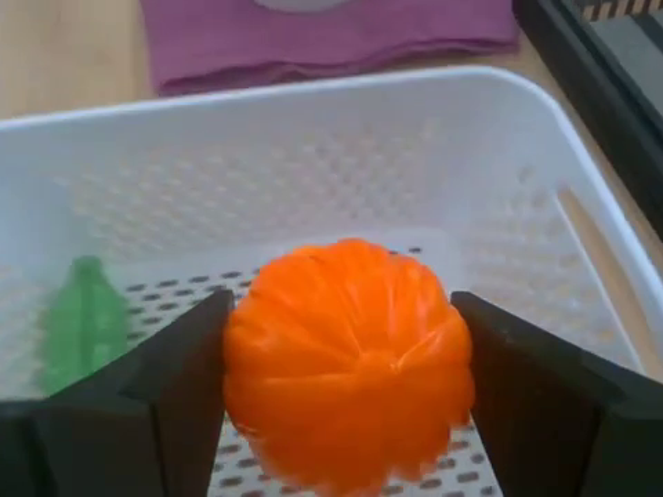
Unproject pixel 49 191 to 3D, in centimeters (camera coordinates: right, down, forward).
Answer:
(-9.6, -1.9, 14.3)

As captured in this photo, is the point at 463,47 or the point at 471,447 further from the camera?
the point at 463,47

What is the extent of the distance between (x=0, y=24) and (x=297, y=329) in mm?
323

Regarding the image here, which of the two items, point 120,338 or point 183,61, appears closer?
point 120,338

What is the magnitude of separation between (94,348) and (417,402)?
11.8cm

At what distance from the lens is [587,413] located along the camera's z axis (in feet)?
0.20

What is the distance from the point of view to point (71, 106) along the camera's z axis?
9.56 inches

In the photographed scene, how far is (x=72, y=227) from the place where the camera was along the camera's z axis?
15.7 cm

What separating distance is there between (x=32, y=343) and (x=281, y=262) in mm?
110

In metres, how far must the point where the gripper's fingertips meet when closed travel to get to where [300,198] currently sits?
0.08

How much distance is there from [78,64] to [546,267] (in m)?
0.28

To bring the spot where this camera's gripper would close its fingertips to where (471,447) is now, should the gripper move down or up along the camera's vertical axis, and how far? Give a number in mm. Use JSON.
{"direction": "down", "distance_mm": 61}

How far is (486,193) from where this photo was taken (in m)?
0.18

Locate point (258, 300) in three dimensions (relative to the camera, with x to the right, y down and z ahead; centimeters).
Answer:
(-1.5, 1.0, 8.9)

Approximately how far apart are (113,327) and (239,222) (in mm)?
63

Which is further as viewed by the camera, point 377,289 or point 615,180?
point 615,180

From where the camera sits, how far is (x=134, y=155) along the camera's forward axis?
0.15 m

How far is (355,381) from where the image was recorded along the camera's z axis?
3.11 inches

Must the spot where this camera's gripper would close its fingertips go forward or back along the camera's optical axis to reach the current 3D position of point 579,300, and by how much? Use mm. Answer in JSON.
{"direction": "forward", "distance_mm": 36}

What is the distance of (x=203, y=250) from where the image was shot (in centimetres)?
19.1

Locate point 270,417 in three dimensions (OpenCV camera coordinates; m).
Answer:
(-0.011, 0.031, 0.080)

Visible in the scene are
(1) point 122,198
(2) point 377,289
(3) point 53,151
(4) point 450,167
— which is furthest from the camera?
(4) point 450,167

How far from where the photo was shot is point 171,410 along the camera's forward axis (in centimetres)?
6.2

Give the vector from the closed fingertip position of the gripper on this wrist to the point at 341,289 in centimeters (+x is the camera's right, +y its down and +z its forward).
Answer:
(0.1, -1.0, -2.3)

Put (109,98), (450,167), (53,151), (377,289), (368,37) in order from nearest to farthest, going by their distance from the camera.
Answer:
(377,289), (53,151), (450,167), (109,98), (368,37)

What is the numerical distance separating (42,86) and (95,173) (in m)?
0.15

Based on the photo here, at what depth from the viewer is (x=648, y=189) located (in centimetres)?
23.6
